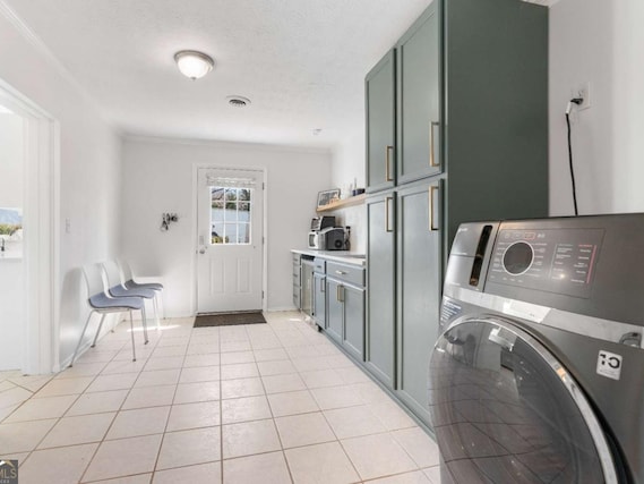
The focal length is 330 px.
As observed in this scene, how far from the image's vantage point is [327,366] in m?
2.64

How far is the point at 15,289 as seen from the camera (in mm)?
2394

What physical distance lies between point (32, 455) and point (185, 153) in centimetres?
352

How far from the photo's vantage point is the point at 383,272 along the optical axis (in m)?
2.14

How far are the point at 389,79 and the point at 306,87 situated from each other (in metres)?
0.98

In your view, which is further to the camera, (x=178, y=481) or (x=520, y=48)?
(x=520, y=48)

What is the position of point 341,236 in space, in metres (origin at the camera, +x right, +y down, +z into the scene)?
(0.23, -0.07, 4.06)

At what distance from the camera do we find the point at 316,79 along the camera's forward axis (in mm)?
2646

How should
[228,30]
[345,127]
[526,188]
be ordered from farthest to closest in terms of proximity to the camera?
[345,127]
[228,30]
[526,188]

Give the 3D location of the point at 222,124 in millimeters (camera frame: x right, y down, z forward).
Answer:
(-1109, -1307, 3620)

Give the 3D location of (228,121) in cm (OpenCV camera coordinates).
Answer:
(-102, -130, 355)

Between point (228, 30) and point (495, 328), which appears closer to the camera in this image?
point (495, 328)

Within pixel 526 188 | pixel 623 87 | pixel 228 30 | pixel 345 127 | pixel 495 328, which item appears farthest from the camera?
pixel 345 127

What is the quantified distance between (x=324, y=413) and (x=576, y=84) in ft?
6.89

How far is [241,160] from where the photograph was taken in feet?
14.6

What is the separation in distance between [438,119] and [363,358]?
1.68m

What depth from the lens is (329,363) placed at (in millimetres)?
2713

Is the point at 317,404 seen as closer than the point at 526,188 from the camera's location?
No

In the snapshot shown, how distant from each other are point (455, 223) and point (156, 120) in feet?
11.0

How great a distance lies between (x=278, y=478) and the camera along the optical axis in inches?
55.3

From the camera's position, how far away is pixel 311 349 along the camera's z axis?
9.93ft

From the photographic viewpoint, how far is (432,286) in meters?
1.65

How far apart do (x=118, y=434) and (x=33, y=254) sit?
5.02 feet
